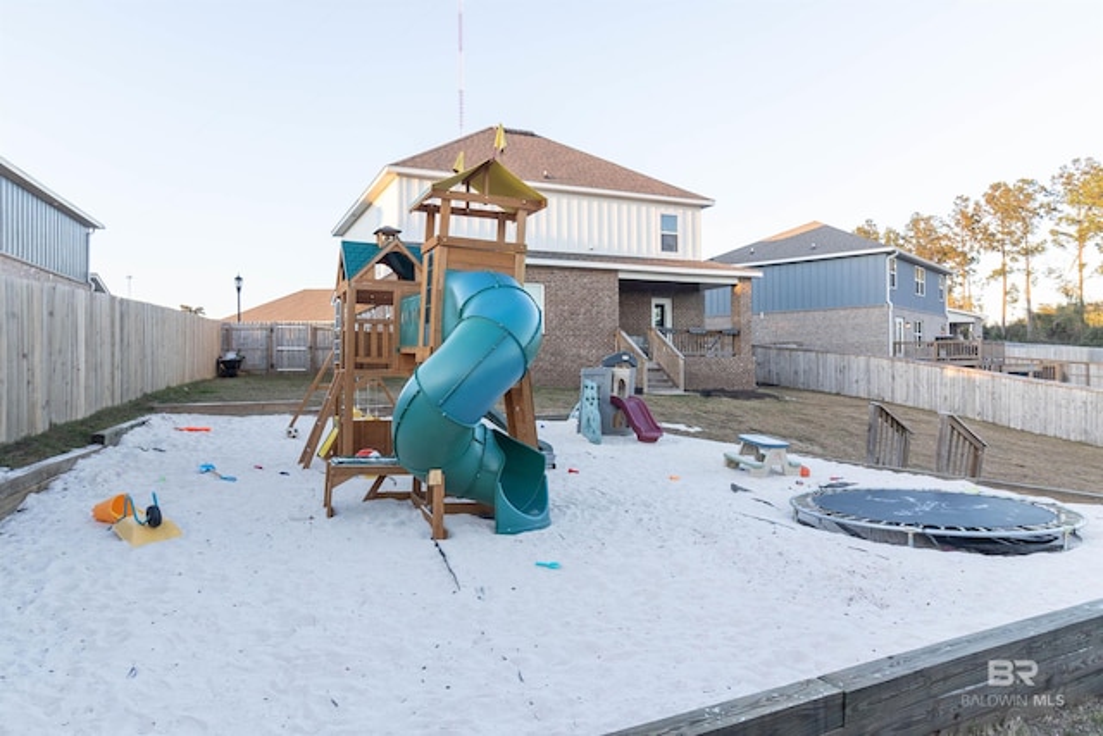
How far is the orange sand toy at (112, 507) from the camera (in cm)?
622.3
